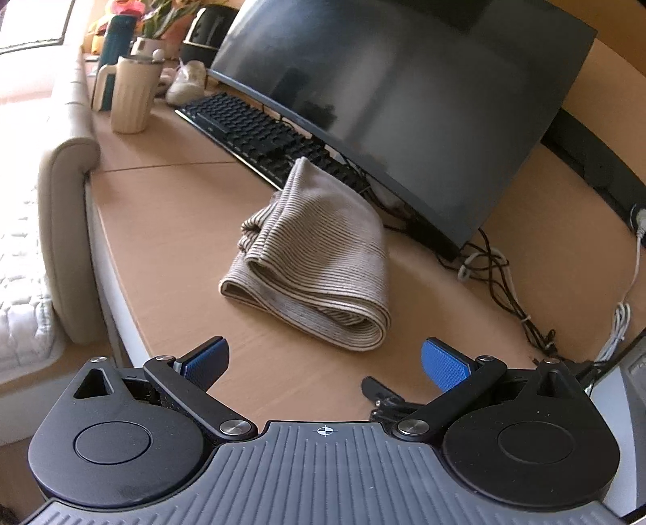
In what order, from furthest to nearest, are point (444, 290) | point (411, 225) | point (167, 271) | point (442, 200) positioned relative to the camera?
point (411, 225) → point (444, 290) → point (442, 200) → point (167, 271)

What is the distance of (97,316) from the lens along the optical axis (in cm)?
51.0

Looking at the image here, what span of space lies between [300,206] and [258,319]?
11.7 cm

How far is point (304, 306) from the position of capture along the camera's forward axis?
286 millimetres

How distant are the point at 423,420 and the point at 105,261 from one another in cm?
33.7

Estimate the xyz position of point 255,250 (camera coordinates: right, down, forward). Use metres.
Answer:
(-0.054, -0.015, 0.248)

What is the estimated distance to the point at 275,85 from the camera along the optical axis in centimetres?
51.2

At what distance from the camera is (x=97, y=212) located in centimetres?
28.1

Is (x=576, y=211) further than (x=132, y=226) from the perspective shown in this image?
Yes

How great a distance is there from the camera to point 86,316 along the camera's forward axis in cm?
48.4

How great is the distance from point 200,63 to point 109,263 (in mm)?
700

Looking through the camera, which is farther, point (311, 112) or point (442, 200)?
point (311, 112)

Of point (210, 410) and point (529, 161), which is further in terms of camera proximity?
point (529, 161)

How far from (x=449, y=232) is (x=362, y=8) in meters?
0.400

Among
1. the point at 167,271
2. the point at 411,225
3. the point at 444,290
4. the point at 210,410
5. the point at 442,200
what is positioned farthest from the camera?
the point at 411,225

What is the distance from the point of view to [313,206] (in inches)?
12.27

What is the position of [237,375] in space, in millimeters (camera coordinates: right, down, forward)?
(-66, 84, 224)

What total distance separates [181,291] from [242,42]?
614 millimetres

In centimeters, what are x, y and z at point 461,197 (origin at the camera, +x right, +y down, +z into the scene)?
(18.1, -9.2, 35.9)

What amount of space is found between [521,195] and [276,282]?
0.474 metres

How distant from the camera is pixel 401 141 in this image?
395 mm

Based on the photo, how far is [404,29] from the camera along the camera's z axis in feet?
1.125

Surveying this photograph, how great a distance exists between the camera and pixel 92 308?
19.08 inches
